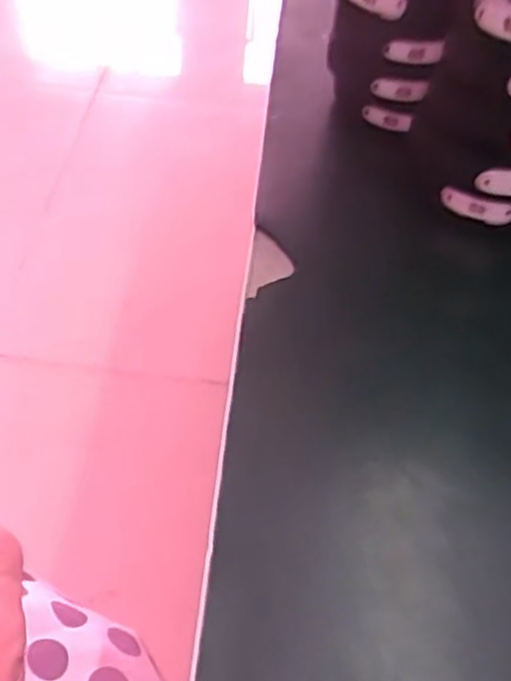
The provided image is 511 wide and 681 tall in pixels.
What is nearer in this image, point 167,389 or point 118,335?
point 167,389

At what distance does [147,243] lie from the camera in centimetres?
153.4

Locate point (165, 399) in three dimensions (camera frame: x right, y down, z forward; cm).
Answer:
(-13.8, 8.9, 112.6)

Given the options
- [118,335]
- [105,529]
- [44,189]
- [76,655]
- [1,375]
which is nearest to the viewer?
[76,655]

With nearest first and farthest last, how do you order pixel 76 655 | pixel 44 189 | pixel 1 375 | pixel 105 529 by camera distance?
pixel 76 655 → pixel 105 529 → pixel 1 375 → pixel 44 189

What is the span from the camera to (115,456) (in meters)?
1.09

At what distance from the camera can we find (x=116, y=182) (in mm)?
1588

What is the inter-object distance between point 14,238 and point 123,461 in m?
0.64

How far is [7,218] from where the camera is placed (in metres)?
1.53

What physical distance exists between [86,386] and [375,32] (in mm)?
888

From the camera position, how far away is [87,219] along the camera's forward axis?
155.5 centimetres

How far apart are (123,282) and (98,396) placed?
1.318ft

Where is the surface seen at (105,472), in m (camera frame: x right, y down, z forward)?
(-0.222, 0.194, 1.084)

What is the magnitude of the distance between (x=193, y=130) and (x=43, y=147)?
33.4cm

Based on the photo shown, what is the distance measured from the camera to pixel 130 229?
5.085 ft

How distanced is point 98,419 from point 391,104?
84.6 cm

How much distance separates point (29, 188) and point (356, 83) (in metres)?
1.34

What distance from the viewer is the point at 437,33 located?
32.8 centimetres

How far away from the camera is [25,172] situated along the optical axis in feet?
5.25

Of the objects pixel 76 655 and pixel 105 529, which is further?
pixel 105 529

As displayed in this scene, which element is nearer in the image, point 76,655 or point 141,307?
point 76,655

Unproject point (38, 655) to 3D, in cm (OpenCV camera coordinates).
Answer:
(-10.8, 15.8, 36.1)

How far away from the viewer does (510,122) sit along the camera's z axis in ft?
0.96
